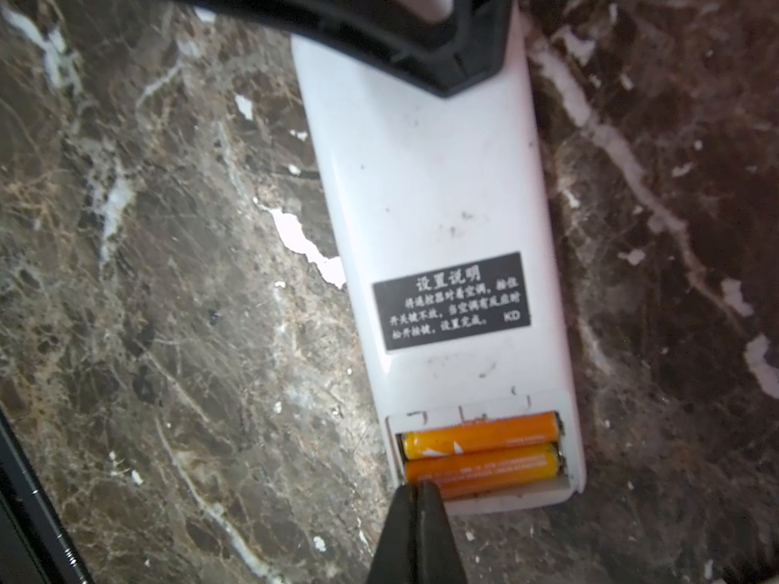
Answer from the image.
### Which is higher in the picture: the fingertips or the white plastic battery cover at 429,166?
the white plastic battery cover at 429,166

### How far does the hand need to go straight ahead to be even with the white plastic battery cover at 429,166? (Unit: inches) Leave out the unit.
1.0

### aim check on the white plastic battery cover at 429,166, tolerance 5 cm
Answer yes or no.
no

